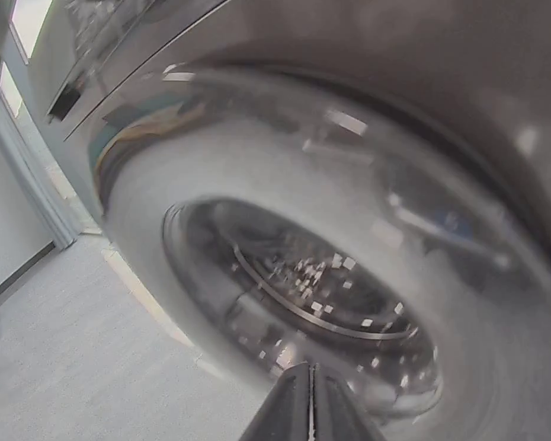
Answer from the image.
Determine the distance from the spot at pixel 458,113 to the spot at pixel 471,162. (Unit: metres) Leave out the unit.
0.024
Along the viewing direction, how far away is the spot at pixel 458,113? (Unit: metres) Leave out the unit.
0.110
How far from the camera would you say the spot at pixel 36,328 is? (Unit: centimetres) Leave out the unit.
169.4
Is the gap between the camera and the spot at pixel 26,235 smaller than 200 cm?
nope
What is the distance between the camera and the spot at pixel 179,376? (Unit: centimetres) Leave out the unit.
90.8
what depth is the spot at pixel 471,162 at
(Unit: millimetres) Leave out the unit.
119
